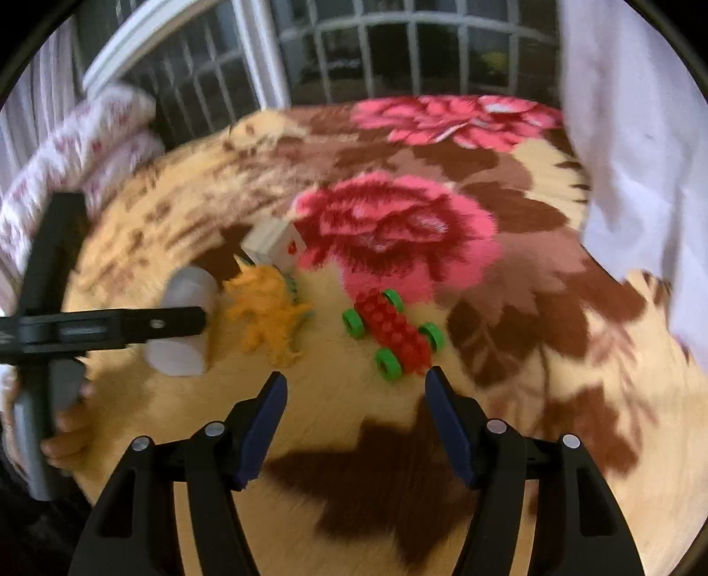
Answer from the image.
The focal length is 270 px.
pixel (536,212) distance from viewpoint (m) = 0.222
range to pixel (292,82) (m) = 0.508
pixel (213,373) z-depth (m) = 0.168
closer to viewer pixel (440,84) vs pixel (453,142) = pixel (453,142)
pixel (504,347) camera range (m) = 0.160
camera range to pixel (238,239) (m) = 0.260
